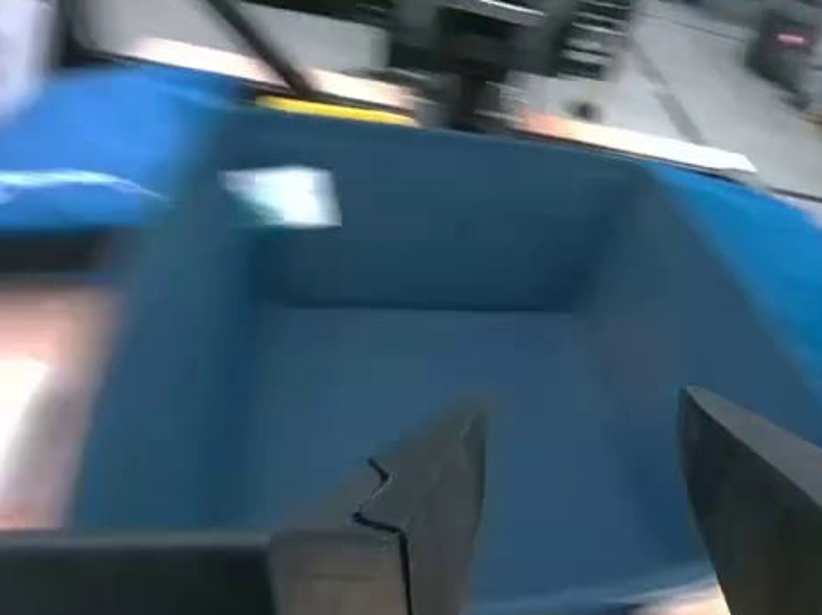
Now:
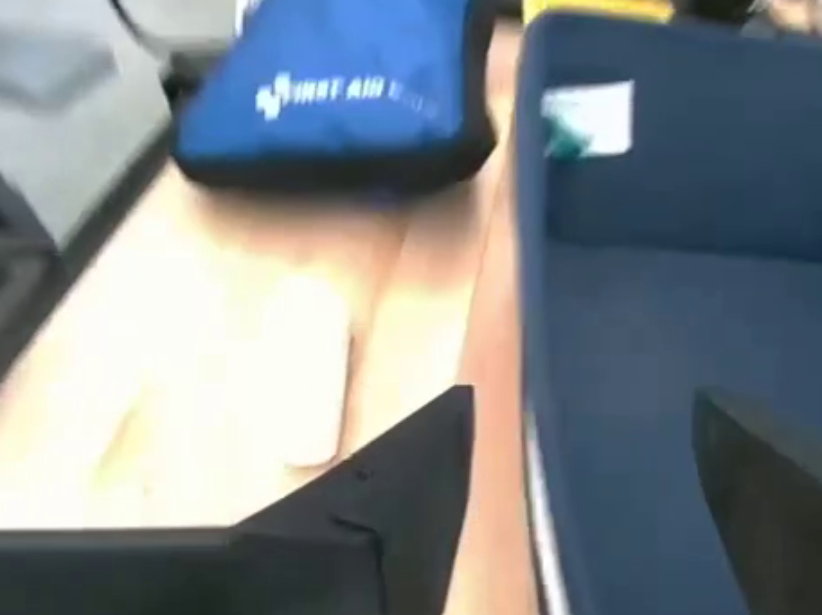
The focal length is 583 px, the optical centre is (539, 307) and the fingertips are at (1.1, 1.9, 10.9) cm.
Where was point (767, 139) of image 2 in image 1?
[454, 210]
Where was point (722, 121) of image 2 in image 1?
[412, 196]
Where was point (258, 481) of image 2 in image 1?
out of view
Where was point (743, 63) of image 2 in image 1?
[418, 150]
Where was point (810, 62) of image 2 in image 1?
[473, 149]
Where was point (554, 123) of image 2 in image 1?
[239, 198]
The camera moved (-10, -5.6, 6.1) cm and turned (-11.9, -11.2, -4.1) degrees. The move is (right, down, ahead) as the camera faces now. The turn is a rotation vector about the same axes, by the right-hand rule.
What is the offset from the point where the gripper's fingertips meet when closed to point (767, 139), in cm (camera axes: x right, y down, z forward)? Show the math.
In image 1: (454, 210)
Lens distortion: small
Corrected for the turn = (454, 210) rotated by (11.9, 11.2, 4.1) degrees = (579, 78)
Parallax in x = 579 − 767 = -188 px
Pixels from centre = 579 − 539 = 40 px
Depth = (focal length × move right − pixels from centre × move ahead) / parallax = (583 × (-10) − 40 × 6.1) / (-188) = (-5830 − 244) / (-188) = -6074 / (-188) = 32.3 cm
Right of the camera = (x − centre x) × depth / focal length = (767 − 539) × 32.3 / 583 = 12.6 cm
Down from the camera = (y − centre y) × depth / focal length = (139 − 307) × 32.3 / 583 = -9.3 cm
Offset = (right, down, depth) − fingertips = (12.6, -9.3, 32.3) − (1.1, 1.9, 10.9) = (11.5, -11.2, 21.4) cm
Is that point where the fingertips would close? no
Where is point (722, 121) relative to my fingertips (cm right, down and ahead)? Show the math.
In image 1: (412, 196)
Lens distortion: small
Corrected for the turn = (412, 196) rotated by (11.9, 11.2, 4.1) degrees = (537, 62)
Parallax in x = 537 − 722 = -185 px
Pixels from centre = 537 − 539 = -2 px
Depth = (focal length × move right − pixels from centre × move ahead) / parallax = (583 × (-10) − (-2) × 6.1) / (-185) = (-5830 − (-12.2)) / (-185) = -5817.8 / (-185) = 31.4 cm
Right of the camera = (x − centre x) × depth / focal length = (722 − 539) × 31.4 / 583 = 9.9 cm
Down from the camera = (y − centre y) × depth / focal length = (121 − 307) × 31.4 / 583 = -10.0 cm
Offset = (right, down, depth) − fingertips = (9.9, -10.0, 31.4) − (1.1, 1.9, 10.9) = (8.8, -11.9, 20.5) cm
Is that point where the fingertips would close? no
